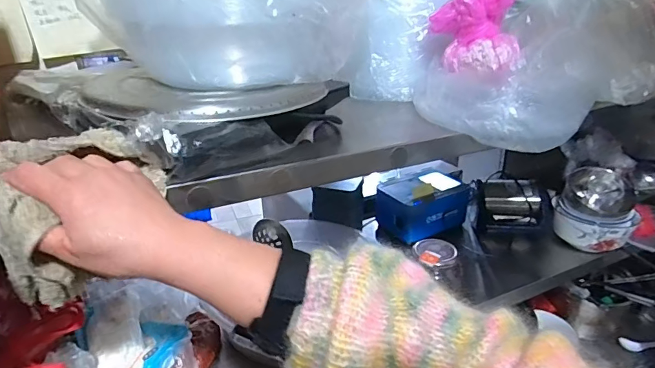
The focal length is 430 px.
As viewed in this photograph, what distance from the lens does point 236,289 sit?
11.78 inches

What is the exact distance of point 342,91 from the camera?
0.56 m

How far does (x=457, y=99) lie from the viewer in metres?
0.52

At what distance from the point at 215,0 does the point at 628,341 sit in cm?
113.1

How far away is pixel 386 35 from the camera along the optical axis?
0.64 m

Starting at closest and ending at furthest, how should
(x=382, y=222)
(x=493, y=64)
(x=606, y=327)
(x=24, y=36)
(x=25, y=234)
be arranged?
(x=25, y=234), (x=493, y=64), (x=24, y=36), (x=382, y=222), (x=606, y=327)

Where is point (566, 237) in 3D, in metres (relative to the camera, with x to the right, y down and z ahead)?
(0.460, 0.104, 0.821)

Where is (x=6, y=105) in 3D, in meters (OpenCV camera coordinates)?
(-0.400, -0.098, 0.530)

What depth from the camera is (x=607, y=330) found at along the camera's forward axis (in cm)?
100.3

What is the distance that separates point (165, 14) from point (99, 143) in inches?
5.37

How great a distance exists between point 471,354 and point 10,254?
328 mm

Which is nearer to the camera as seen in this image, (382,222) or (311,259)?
(311,259)

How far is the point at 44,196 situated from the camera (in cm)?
30.9

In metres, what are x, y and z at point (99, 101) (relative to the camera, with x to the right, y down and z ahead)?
(-0.223, -0.081, 0.416)

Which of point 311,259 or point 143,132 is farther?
point 143,132

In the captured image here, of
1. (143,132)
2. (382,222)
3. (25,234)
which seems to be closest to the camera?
(25,234)

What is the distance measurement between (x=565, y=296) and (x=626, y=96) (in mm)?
600

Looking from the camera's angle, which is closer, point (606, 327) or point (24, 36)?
point (24, 36)

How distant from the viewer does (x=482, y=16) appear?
55.1cm

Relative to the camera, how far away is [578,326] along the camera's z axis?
3.369 feet

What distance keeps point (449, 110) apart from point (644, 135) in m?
0.73

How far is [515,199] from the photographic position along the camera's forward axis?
2.824ft

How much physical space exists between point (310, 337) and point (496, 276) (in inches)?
22.90
